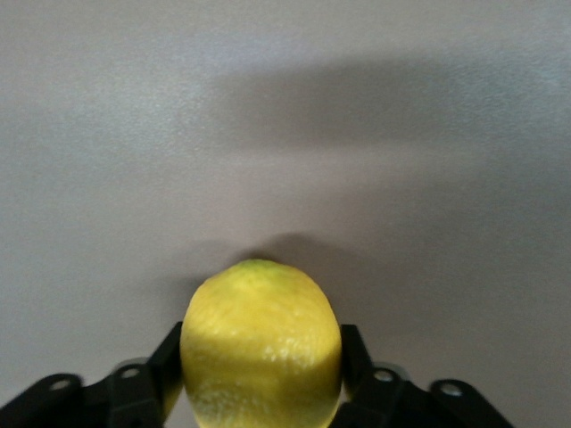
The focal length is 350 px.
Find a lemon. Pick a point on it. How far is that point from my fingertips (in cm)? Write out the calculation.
Where the fingertips would meet: pixel (266, 348), depth ≈ 16.4 cm
Lemon: pixel (260, 338), depth ≈ 11.3 cm
Forward = object depth - fingertip depth = 11.3 - 16.4 = -5.1 cm
Right of the fingertips ≈ 0.1 cm
Down from the fingertips ≈ -2.3 cm
Straight-line distance = √(forward² + right² + down²) = √((-5.1)² + 0.1² + (-2.3)²) = 5.6 cm
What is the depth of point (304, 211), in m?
0.149
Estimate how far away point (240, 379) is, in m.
0.111
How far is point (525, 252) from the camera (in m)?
0.150
